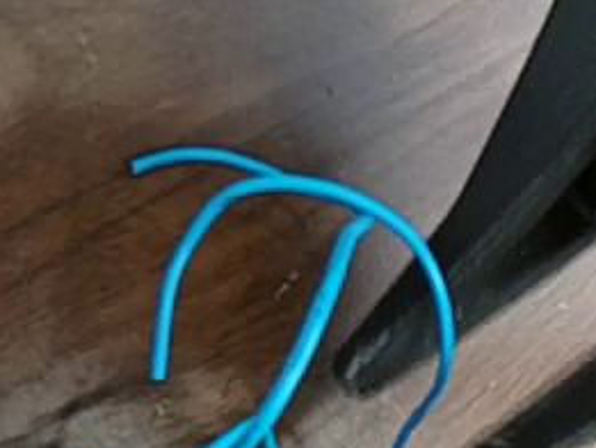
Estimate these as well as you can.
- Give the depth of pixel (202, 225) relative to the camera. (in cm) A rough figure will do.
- about 12 centimetres
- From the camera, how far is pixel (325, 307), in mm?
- about 121 millimetres
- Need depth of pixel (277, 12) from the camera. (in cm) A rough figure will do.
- about 16 centimetres
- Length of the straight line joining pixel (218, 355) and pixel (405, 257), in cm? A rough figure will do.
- about 6 centimetres
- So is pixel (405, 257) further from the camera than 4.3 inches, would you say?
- yes
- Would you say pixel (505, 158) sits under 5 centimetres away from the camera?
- no
